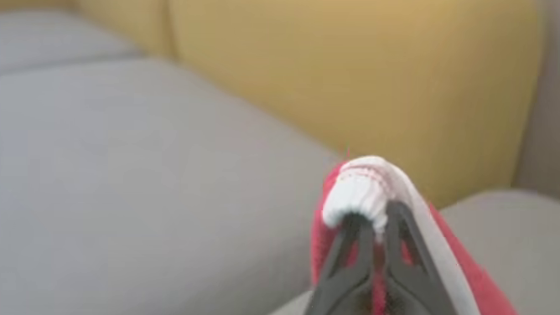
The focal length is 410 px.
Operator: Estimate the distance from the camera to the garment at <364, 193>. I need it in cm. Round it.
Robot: 10
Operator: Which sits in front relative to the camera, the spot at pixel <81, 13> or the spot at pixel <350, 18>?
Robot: spot at pixel <350, 18>
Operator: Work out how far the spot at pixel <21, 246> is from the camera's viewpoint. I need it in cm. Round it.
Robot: 58
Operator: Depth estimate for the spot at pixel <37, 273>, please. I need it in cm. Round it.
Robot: 53
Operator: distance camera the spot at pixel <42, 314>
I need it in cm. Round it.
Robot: 49
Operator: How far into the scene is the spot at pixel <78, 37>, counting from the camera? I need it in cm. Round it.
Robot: 176
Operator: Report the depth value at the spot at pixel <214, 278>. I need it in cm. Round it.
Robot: 52
